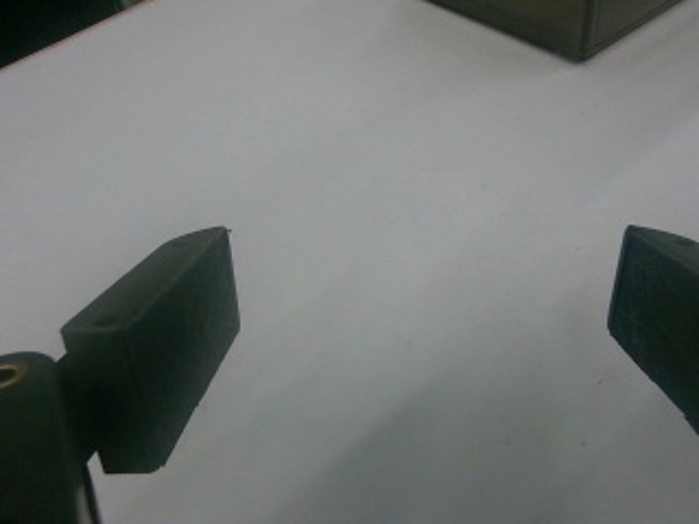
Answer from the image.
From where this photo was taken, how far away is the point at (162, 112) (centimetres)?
Close to 25.6 centimetres.
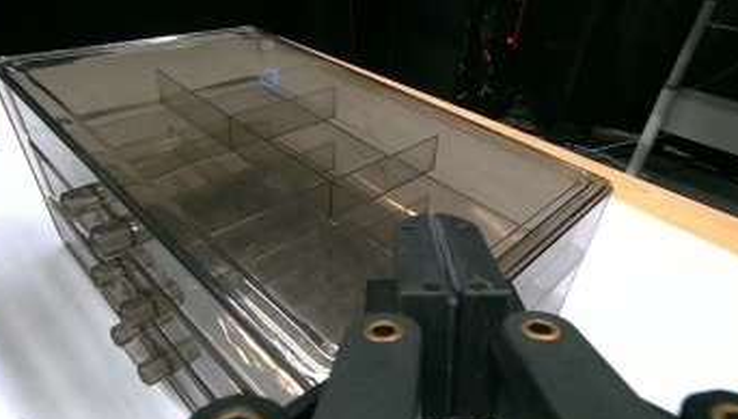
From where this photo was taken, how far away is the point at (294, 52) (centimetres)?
Close to 27.3 centimetres.
